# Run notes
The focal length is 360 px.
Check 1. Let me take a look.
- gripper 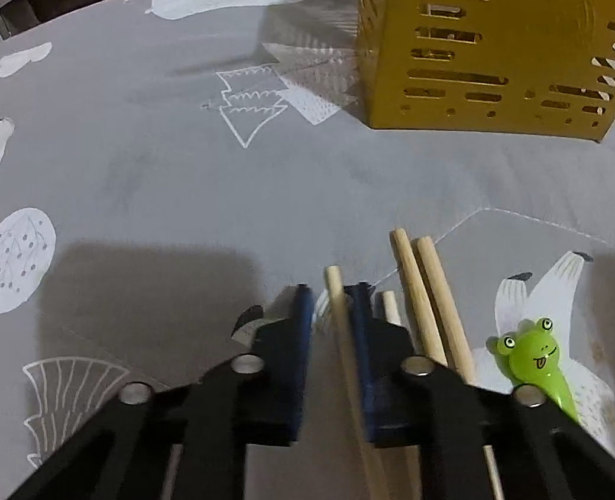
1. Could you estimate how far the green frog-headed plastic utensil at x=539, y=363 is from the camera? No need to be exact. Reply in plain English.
Looks like 4 inches.
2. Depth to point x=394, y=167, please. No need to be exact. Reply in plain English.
Depth: 6 inches.
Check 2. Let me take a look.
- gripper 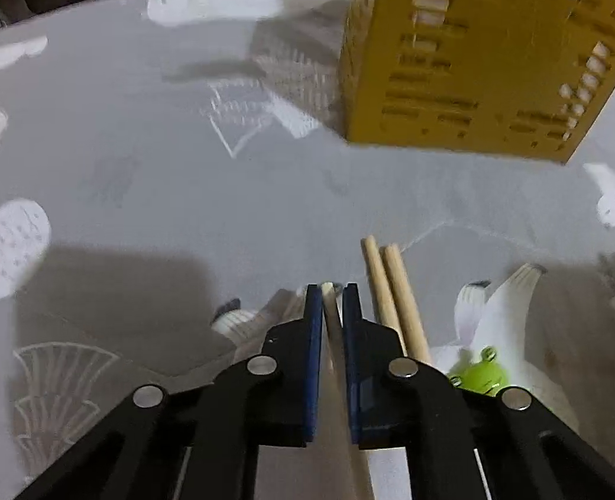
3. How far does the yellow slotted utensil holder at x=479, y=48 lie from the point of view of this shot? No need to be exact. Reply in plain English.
Roughly 5 inches.
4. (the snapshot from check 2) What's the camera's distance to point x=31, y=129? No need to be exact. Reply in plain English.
Depth: 7 inches.
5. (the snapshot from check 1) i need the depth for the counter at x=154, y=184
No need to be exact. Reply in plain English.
Somewhere near 6 inches.
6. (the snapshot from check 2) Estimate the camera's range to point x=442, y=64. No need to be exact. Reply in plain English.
The depth is 6 inches.
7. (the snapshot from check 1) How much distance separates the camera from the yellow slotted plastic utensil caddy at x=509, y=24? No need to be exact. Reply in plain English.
4 inches from the camera.
